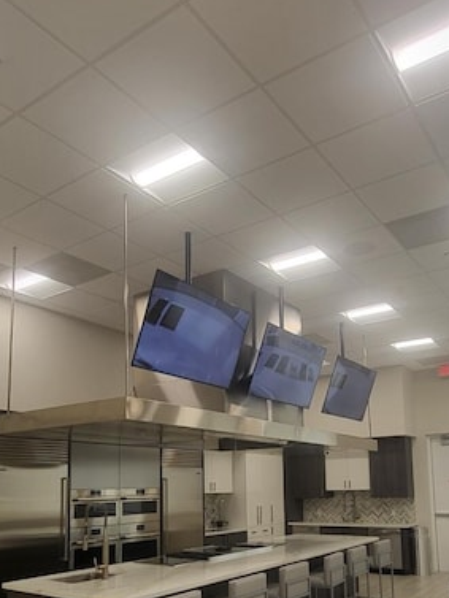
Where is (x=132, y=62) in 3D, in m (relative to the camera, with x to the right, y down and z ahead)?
(-0.42, -1.06, 3.01)

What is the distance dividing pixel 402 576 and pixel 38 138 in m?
7.96

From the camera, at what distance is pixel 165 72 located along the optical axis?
305 cm

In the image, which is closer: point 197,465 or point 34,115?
point 34,115

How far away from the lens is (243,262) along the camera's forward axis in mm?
5154

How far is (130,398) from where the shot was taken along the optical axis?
10.7ft

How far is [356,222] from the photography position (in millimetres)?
4505

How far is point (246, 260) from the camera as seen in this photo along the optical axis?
5.13 meters

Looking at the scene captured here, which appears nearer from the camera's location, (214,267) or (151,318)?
(151,318)

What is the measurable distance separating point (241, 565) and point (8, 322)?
3.50 metres

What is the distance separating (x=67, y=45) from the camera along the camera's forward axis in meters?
2.92

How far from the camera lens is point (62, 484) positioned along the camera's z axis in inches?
229

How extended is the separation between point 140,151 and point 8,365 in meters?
3.19

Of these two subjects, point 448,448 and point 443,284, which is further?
point 448,448

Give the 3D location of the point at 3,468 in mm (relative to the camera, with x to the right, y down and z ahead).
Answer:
(-2194, 1726, 5410)

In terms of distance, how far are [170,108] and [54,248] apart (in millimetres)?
2058

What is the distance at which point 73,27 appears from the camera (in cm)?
283

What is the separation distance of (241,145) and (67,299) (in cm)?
323

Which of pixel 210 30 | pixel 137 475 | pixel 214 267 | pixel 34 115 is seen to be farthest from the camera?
pixel 137 475

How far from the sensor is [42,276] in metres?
5.54

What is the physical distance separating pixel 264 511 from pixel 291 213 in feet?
18.7

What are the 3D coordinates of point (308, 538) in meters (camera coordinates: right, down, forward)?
(1.11, 3.17, 6.76)

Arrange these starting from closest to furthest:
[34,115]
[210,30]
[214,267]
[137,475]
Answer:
1. [210,30]
2. [34,115]
3. [214,267]
4. [137,475]
